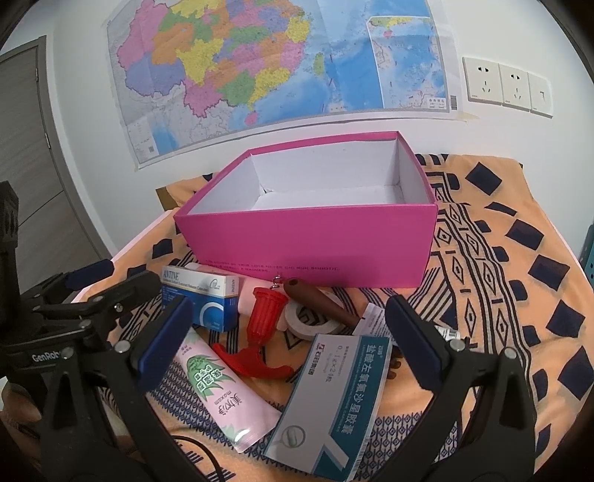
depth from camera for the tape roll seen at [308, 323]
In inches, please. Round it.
9 inches
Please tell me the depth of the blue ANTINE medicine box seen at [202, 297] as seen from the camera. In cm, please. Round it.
22 centimetres
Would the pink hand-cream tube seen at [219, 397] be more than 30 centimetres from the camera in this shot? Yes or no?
No
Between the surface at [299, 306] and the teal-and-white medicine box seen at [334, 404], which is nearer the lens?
The teal-and-white medicine box seen at [334, 404]
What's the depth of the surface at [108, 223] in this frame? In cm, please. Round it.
103 centimetres
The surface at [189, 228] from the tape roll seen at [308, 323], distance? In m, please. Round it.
0.17 metres
